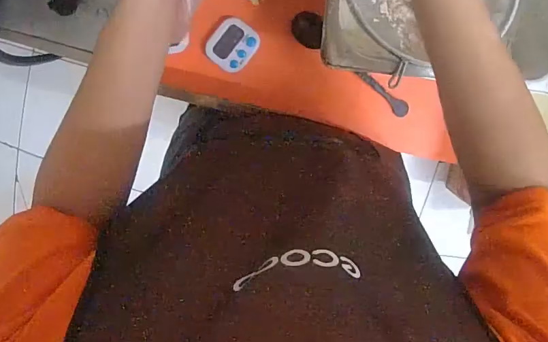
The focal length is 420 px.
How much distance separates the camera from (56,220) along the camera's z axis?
0.312 m

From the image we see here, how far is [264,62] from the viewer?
1.819ft

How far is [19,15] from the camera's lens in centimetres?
51.6

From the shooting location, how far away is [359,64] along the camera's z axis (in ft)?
1.401

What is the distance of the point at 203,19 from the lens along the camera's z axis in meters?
0.529

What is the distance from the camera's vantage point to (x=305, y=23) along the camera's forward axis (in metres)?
0.522

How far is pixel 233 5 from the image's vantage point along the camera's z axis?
52.8 centimetres
